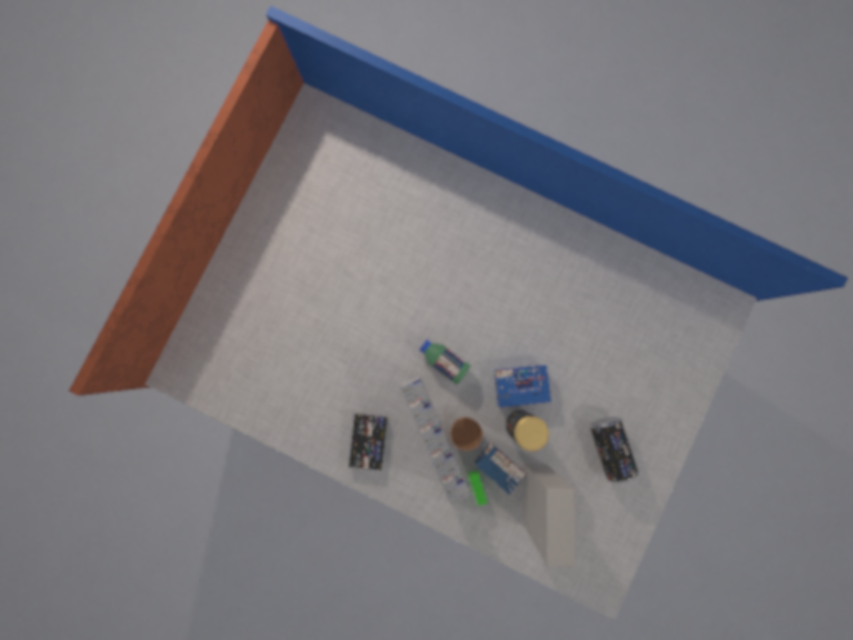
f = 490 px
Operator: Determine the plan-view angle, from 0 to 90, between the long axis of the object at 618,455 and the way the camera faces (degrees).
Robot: 17
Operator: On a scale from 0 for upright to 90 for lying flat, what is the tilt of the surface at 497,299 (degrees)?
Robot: 90
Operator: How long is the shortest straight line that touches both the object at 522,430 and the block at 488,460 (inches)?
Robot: 1.4
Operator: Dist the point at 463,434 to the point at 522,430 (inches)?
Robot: 6.2
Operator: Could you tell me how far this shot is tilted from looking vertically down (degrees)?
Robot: 4
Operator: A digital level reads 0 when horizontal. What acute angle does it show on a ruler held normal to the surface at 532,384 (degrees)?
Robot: 90
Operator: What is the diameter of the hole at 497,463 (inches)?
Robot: 1.1
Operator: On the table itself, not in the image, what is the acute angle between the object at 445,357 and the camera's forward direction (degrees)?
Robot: 53
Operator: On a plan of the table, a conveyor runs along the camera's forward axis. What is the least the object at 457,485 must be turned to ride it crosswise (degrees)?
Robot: 66
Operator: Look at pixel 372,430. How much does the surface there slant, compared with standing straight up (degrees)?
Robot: 90
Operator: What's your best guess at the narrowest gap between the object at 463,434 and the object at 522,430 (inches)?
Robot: 2.1
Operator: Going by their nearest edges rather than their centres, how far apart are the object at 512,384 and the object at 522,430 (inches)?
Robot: 0.5
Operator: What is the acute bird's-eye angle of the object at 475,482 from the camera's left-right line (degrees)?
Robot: 73
